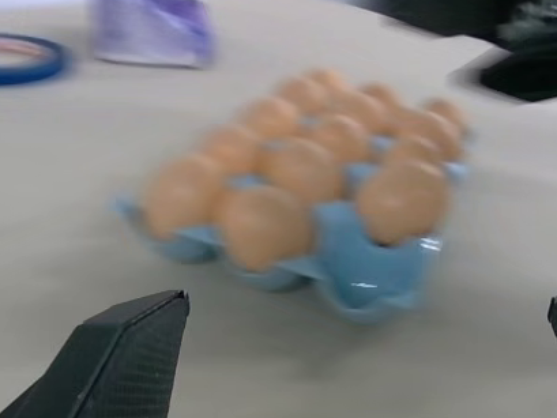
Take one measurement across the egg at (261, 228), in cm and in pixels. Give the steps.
Actual size ≈ 4.2 cm
Edges: (222, 237), (311, 217)
Apparent size = √((311 − 222)² + (237 − 217)²) = 91 px
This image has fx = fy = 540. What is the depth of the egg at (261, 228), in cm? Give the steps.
Distance = focal length × actual size ÷ apparent size = 540 × 4.2 ÷ 91 = 24.9 cm
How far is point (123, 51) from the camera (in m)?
0.516
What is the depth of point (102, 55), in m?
0.516
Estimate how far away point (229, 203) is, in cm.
25.5
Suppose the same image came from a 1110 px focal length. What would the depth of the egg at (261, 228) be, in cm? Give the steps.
Distance = focal length × actual size ÷ apparent size = 1110 × 4.2 ÷ 91 = 51.2 cm
